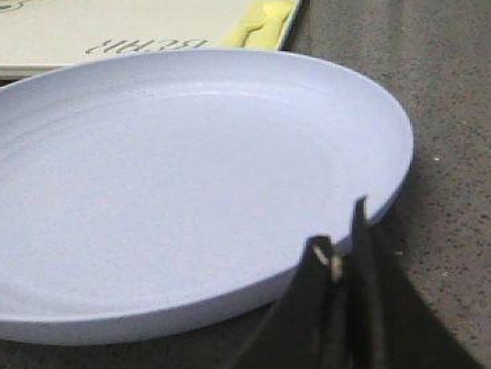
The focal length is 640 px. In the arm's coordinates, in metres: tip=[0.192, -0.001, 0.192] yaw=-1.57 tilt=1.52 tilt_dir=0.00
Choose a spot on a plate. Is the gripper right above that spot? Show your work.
Plate: pixel (126, 198)
Where the gripper would land: below the picture
Error right in the picture ~ -0.104 m
Error up in the picture ~ 0.158 m
Picture right, in the arm's axes = (cos(yaw), sin(yaw)) = (cos(-1.57), sin(-1.57)) = (0.001, -1.000)
Picture up, in the arm's axes = (-sin(yaw), cos(yaw)) = (1.000, 0.001)
Move = error right * picture right + error up * picture up = -0.104 * (0.001, -1.000) + 0.158 * (1.000, 0.001) = (0.158, 0.104) m
Target = tip + move = (0.192, -0.001) + (0.158, 0.104) = (0.350, 0.103) m
Distance to move = sqrt(0.158**2 + 0.104**2) = 0.189 m
Lined up (within 0.02 m)? 0.189 >= 0.02, so no
